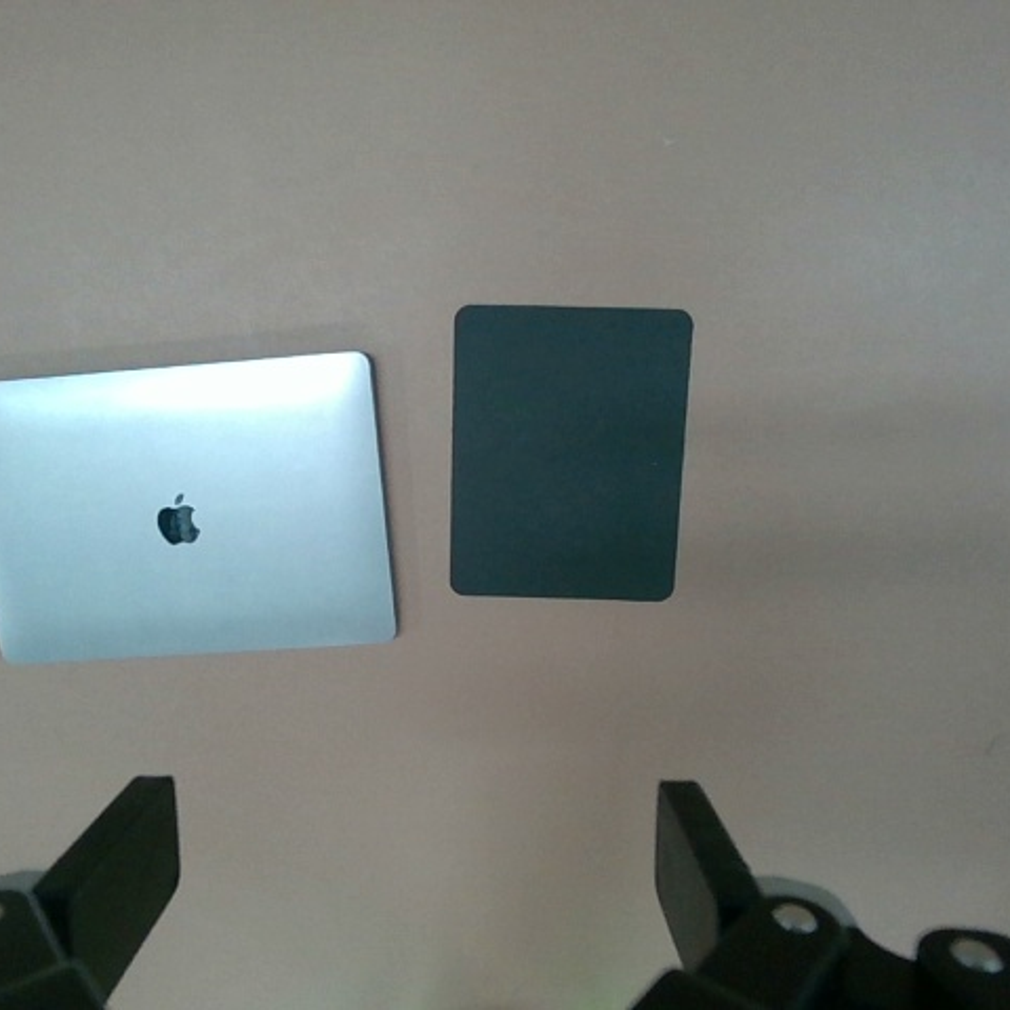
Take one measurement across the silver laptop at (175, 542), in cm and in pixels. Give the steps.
Actual span: about 21.0 cm
Opposite edges: (161, 370), (184, 653)
Span in the image = sqrt((184 - 161)^2 + (653 - 370)^2) = 284 px
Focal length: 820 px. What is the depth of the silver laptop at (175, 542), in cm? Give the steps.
Depth = focal length * actual span / span in the image = 820 * 21.0 / 284 = 60.6 cm
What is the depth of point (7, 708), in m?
0.634
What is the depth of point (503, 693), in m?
0.620
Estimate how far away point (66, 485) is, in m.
0.590
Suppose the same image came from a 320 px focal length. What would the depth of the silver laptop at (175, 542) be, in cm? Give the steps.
Depth = focal length * actual span / span in the image = 320 * 21.0 / 284 = 23.7 cm
